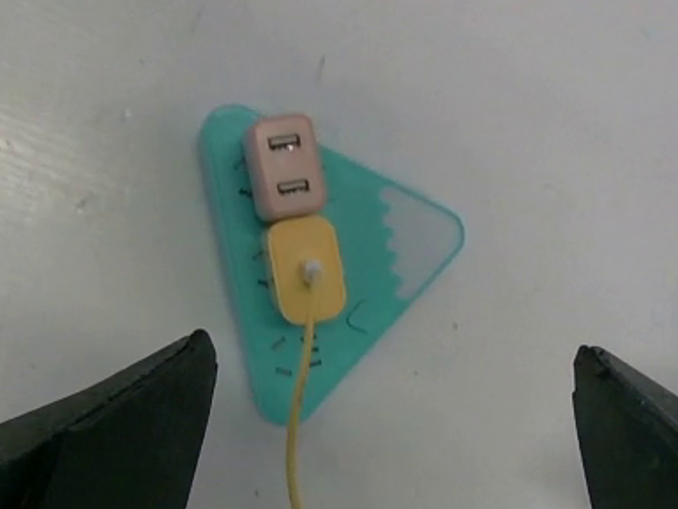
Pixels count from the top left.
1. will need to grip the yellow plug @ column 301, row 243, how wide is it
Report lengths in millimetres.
29
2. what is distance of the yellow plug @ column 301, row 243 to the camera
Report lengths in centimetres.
27.8
